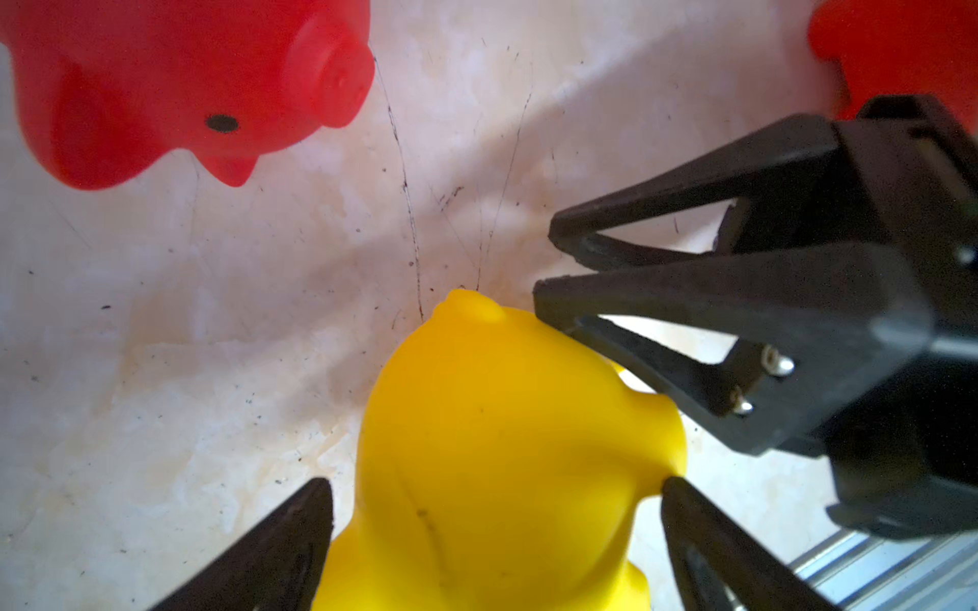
For alignment with the red piggy bank located at (140, 79), the direction of travel is left.
Counting only the direction the gripper points, the red piggy bank located at (140, 79) is ahead of the jaw tips by 3 cm.
In the wrist view, the vertical jog that puts the tool tip in line with the red piggy bank located at (140, 79) is 10 cm up.
